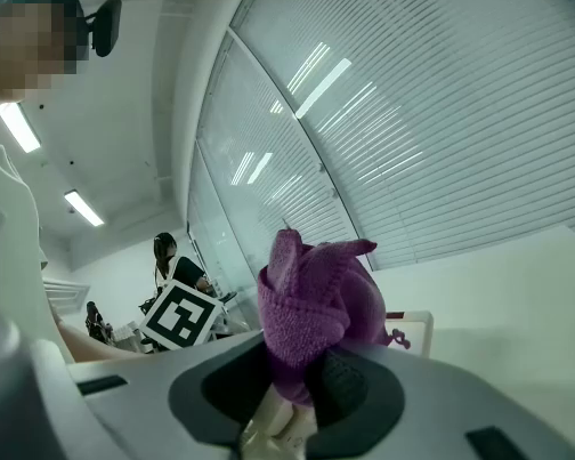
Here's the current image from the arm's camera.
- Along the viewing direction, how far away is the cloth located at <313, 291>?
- around 69 mm
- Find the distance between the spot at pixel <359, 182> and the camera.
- around 553 mm
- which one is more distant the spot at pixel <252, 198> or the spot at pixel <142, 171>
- the spot at pixel <142, 171>
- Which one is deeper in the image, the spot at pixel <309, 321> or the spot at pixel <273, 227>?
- the spot at pixel <273, 227>
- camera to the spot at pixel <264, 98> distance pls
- around 734 mm
